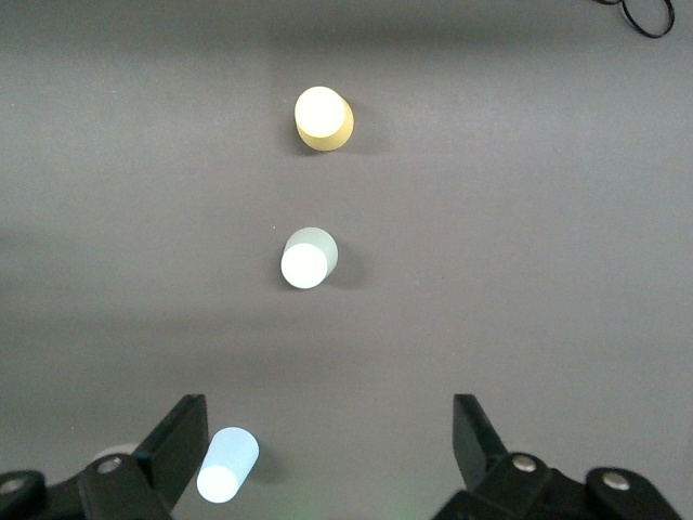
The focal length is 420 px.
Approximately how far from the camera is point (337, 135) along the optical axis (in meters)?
0.509

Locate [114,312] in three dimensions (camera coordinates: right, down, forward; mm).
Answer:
(-347, 75, 614)

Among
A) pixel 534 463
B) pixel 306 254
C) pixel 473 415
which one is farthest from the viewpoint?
pixel 306 254

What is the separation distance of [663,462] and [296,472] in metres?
0.571

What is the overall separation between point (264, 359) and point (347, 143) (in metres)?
0.333

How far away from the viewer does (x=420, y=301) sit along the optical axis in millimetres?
603

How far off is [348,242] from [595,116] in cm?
36.9

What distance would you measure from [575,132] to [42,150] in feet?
2.381

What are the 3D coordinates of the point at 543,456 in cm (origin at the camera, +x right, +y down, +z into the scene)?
(30.1, 30.3, 64.6)

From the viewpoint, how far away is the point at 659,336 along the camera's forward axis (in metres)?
0.606

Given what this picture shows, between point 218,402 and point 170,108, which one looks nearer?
point 170,108

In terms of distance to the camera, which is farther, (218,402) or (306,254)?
(218,402)

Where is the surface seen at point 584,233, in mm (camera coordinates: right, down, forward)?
(327, -39, 580)

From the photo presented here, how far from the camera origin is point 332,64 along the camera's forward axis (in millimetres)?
545

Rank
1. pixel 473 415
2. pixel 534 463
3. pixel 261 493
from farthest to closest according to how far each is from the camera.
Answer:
pixel 261 493 > pixel 473 415 > pixel 534 463

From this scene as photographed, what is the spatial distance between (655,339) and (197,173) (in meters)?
0.698

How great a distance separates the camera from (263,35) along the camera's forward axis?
540 mm

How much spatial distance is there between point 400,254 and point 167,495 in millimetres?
492

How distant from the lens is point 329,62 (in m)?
0.545

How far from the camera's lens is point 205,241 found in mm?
592

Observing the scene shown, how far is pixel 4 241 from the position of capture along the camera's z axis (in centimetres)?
59.8

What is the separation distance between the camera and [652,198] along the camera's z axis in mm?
569
